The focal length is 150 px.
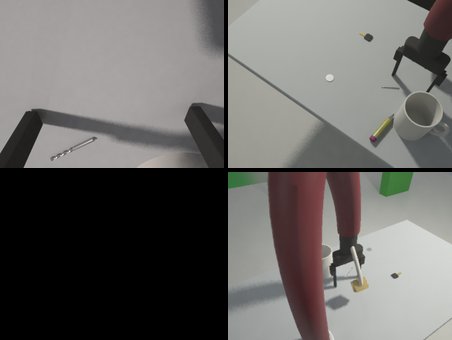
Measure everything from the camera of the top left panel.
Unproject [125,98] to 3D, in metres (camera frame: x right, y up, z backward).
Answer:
(0.009, -0.010, -0.096)

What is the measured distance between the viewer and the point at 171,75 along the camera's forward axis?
0.283 feet

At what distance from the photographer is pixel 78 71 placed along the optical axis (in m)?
0.083

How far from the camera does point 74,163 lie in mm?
144

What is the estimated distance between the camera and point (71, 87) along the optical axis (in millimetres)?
89

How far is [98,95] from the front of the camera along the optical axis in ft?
0.307

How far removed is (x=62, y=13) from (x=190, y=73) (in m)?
0.075

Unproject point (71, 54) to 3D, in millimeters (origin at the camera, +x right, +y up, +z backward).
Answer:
(-21, 15, -76)

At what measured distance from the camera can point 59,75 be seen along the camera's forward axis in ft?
0.275

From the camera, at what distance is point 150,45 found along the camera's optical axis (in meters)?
0.075

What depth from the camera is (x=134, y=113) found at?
0.104 m

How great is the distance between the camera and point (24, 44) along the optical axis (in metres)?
0.072

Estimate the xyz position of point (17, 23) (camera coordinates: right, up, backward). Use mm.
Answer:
(-43, 27, -67)
